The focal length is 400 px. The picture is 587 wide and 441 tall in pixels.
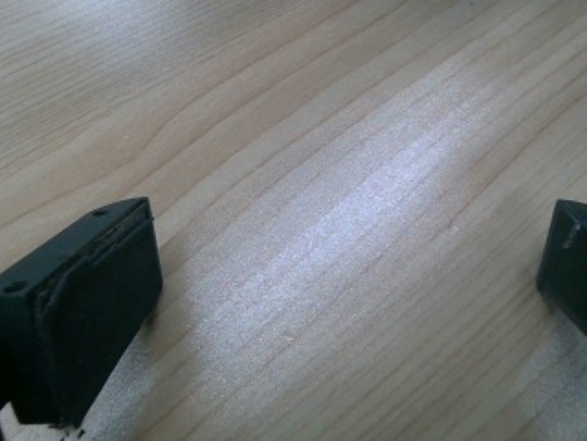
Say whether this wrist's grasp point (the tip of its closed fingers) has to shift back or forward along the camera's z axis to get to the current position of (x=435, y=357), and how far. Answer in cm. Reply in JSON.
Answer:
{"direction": "back", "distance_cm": 2.0}

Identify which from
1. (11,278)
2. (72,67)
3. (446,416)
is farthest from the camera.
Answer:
(72,67)

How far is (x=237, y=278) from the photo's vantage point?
0.328ft

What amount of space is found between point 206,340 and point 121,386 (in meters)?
0.020

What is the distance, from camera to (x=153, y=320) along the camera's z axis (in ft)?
0.318

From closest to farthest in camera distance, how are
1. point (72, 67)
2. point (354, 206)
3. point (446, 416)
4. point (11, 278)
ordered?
point (11, 278) < point (446, 416) < point (354, 206) < point (72, 67)

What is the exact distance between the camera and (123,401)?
0.297ft

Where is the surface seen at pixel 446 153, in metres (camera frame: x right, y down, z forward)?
(0.044, -0.019, 0.111)

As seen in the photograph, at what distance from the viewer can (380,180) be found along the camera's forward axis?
4.27 inches

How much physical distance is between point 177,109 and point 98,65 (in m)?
0.032

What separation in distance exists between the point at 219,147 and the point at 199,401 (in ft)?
0.216

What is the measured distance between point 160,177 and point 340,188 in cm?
4.9

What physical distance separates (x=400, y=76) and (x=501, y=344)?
0.271ft

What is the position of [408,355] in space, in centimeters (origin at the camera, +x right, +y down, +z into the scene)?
(2.7, 3.1, 9.0)

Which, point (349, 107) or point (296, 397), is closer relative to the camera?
point (296, 397)

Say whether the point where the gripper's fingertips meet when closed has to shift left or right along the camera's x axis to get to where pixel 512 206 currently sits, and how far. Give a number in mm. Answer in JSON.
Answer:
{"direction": "right", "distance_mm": 41}

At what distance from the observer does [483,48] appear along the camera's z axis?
125 mm

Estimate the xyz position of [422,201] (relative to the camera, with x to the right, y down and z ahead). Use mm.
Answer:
(35, -5, 105)

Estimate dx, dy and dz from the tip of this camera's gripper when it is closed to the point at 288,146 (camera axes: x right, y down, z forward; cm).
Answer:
(-2.0, -2.3, 0.4)

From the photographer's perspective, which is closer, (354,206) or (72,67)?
(354,206)

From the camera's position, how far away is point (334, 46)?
0.128 meters

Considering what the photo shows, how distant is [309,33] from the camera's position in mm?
131

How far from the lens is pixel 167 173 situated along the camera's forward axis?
0.112 metres

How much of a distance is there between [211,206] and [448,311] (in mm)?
66

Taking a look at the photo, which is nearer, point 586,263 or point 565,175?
point 586,263

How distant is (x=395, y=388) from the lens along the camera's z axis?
0.088 meters

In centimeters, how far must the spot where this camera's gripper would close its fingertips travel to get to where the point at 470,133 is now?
4.3
